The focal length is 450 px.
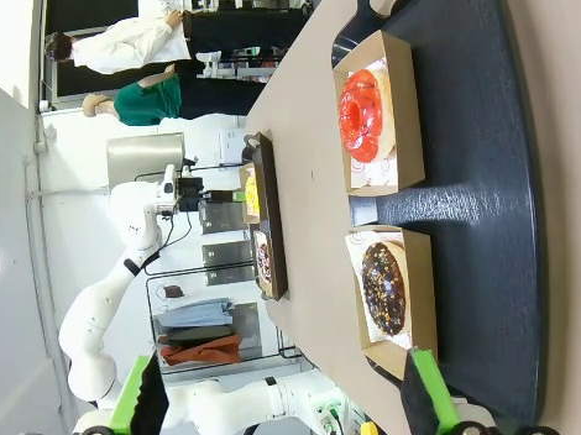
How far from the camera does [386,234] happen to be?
418 millimetres

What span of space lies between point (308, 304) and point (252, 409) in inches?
16.02

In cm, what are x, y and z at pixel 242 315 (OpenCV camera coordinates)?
(-48.9, 101.4, 453.8)

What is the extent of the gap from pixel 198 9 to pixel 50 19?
6.368 ft

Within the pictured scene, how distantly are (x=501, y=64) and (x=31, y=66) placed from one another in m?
4.750

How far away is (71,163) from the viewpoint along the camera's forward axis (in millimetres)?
4369

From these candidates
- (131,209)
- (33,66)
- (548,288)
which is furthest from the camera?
(33,66)

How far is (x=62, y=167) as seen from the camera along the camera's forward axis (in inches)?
171.20

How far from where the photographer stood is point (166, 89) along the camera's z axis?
2.892 meters

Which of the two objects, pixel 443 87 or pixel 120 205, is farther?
pixel 120 205

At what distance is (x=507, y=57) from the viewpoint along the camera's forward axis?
26.6 cm

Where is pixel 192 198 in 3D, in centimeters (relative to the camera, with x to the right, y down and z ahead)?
(-24.2, -4.8, 109.0)

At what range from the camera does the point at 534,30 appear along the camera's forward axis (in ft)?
0.795

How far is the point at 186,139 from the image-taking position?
454.4 centimetres

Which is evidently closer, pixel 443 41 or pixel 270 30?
pixel 443 41

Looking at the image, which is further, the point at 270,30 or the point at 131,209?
the point at 270,30

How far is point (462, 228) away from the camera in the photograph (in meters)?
0.344

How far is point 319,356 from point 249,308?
3843 millimetres

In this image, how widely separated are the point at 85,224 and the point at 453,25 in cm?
461.1

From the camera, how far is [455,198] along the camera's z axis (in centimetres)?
35.1

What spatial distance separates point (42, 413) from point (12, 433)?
0.679 metres

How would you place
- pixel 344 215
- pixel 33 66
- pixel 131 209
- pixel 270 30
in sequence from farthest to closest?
pixel 33 66 > pixel 270 30 > pixel 131 209 > pixel 344 215

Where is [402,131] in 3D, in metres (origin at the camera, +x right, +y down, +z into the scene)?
(0.098, -0.075, 0.379)
